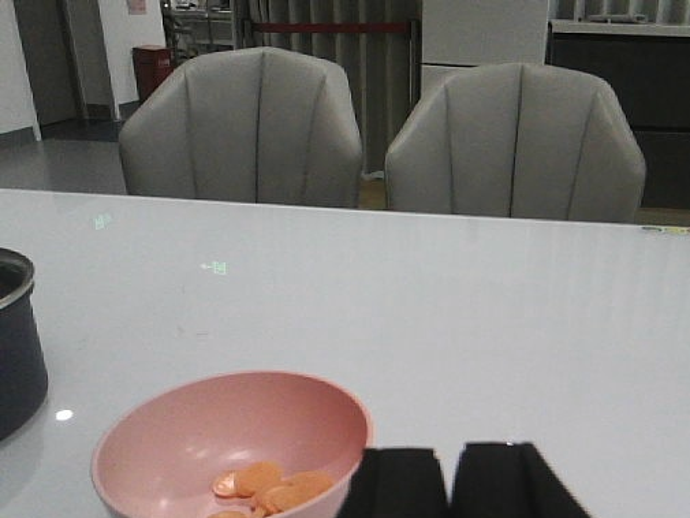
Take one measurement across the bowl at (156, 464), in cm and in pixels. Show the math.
True span ≈ 12.4 cm
Edges: (106, 506), (371, 440)
Apparent span = √((371 - 106)² + (506 - 440)²) = 273 px
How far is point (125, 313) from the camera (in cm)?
60.5
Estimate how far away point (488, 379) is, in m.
0.516
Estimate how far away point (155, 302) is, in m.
0.628
